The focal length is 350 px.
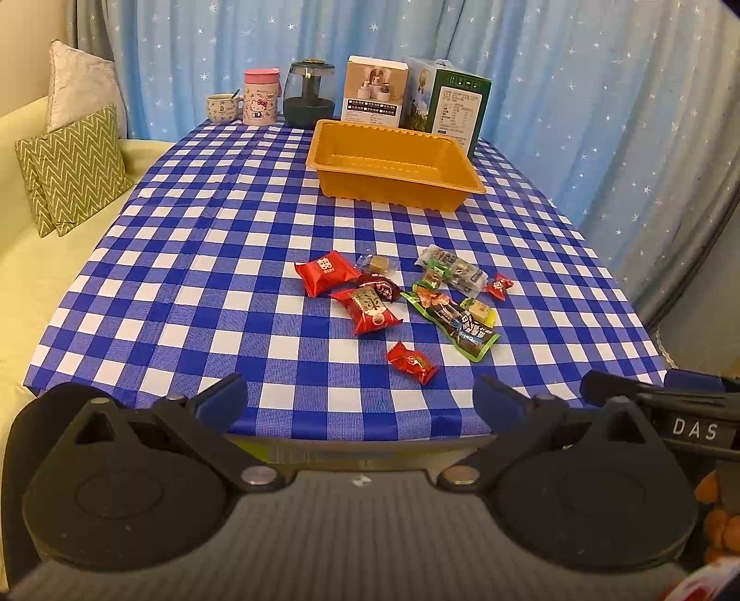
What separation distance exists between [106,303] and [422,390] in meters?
0.35

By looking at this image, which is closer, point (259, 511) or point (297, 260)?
point (259, 511)

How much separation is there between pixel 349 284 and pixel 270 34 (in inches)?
37.31

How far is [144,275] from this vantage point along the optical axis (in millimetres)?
351

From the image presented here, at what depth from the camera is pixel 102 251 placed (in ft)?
1.20

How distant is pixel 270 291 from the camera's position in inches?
14.39

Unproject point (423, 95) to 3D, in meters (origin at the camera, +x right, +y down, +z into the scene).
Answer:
(0.133, -0.417, 0.641)

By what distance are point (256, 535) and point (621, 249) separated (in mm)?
1377

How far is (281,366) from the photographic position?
0.986ft

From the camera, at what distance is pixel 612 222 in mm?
973

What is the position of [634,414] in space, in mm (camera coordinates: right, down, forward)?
(75, 33, 68)

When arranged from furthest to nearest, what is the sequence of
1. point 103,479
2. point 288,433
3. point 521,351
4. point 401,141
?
point 401,141 → point 521,351 → point 288,433 → point 103,479

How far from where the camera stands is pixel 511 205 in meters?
0.60

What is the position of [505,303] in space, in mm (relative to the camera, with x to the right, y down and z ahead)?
(178, 12, 401)

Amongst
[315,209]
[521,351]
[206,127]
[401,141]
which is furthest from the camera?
[206,127]

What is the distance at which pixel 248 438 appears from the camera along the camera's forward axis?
245 mm

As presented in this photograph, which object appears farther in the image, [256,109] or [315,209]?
[256,109]

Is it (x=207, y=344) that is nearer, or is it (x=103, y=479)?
(x=103, y=479)

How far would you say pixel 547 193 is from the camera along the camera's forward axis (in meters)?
1.01

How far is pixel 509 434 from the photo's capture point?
73mm

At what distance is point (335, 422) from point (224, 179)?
449 millimetres

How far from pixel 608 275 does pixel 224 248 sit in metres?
0.60

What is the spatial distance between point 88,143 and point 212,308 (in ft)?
3.59
